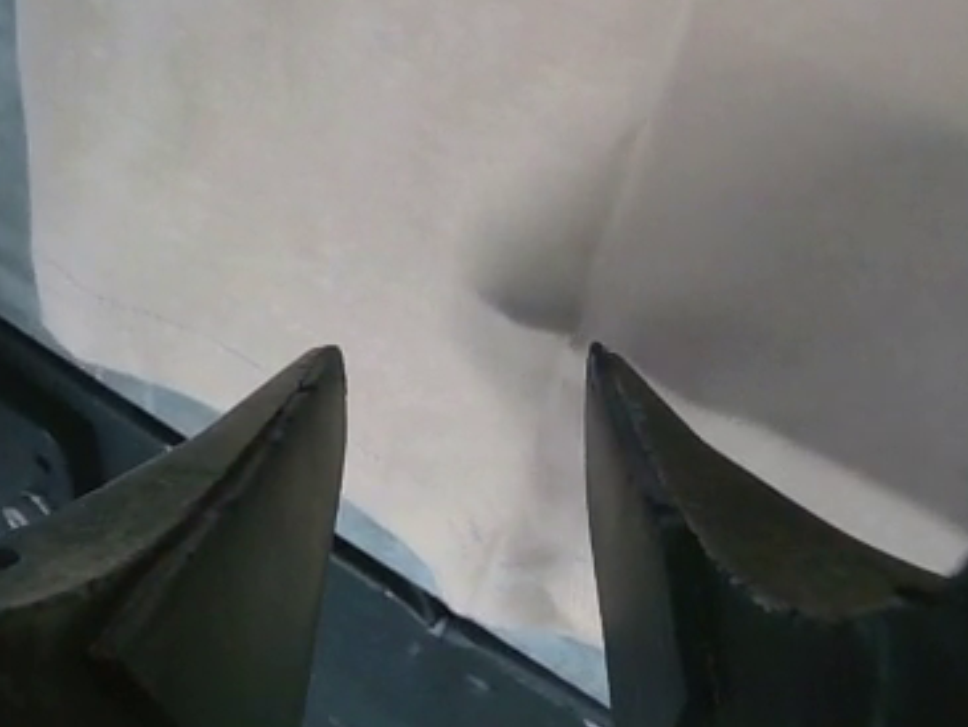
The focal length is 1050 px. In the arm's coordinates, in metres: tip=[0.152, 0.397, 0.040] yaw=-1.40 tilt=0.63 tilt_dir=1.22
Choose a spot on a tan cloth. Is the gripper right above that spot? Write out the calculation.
Tan cloth: at (804, 11)
Where the gripper would land: (549, 291)
Offset right in the image ≈ 0.034 m
Offset up in the image ≈ 0.053 m
Image right, in the arm's axes = (cos(yaw), sin(yaw)) = (cos(-1.40), sin(-1.40)) = (0.170, -0.985)
Image up, in the arm's axes = (-sin(yaw), cos(yaw)) = (0.985, 0.170)
Move = offset right × image right + offset up × image up = 0.034 × (0.170, -0.985) + 0.053 × (0.985, 0.170) = (0.058, -0.024) m
Goal = tip + move = (0.152, 0.397) + (0.058, -0.024) = (0.210, 0.373) m
Distance to move = √(0.058² + (-0.024)²) = 0.063 m
Lined up (within 0.02 m)? 0.063 ≥ 0.02, so no
